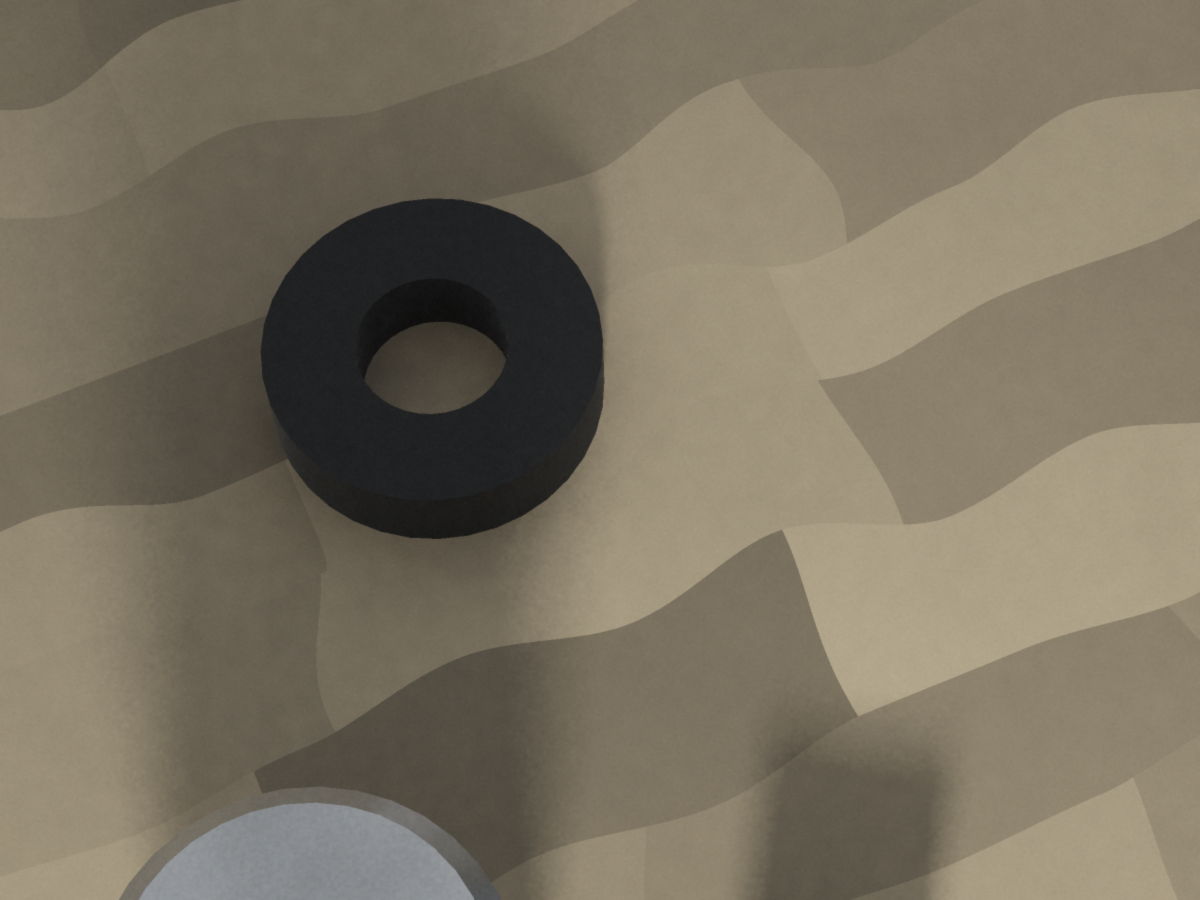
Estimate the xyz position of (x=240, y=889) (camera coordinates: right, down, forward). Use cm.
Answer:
(-5.5, 6.7, 43.4)

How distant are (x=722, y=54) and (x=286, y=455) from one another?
0.452 feet

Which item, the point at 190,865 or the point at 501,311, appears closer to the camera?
the point at 190,865

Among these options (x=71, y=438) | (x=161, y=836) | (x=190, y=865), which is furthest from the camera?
(x=71, y=438)

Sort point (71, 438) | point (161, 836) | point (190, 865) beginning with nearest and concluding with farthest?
point (190, 865) → point (161, 836) → point (71, 438)

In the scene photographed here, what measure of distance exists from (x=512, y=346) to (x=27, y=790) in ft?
0.44

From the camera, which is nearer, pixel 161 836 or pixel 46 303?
pixel 161 836

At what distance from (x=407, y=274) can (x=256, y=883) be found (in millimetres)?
195

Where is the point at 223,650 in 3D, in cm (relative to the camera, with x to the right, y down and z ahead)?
(-7.7, 4.1, 58.3)

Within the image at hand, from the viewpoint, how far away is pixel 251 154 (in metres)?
0.64

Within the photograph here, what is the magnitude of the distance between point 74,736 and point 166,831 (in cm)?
2.8

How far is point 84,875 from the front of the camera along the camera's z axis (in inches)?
22.14

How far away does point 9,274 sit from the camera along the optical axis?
0.62 m

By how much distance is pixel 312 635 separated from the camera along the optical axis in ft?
1.92

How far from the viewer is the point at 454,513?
0.58 metres

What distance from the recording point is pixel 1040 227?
2.046 feet

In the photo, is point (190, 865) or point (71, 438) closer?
point (190, 865)

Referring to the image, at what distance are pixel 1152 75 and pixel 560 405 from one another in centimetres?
16.2

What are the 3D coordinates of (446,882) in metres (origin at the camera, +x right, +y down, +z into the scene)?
(-0.023, 0.066, 0.434)

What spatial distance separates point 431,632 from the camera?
0.58 metres

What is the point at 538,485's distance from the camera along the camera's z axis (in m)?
0.59

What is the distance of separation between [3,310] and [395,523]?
0.10 m

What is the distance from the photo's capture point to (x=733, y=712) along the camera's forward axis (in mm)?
575
